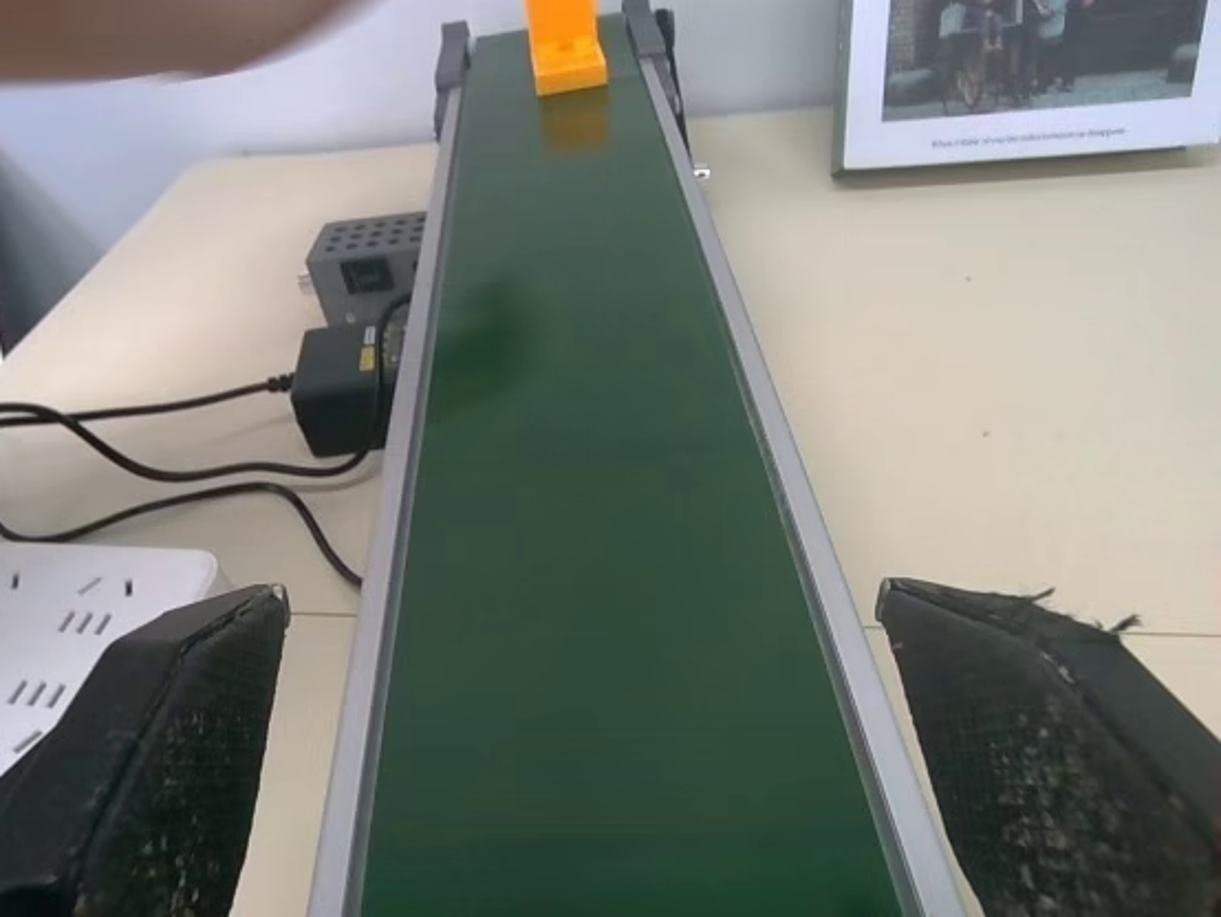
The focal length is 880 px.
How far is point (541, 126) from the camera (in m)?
0.389
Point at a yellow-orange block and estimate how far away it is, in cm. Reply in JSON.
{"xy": [567, 56], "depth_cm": 41.6}
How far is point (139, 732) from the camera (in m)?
0.067
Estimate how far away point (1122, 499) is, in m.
0.270
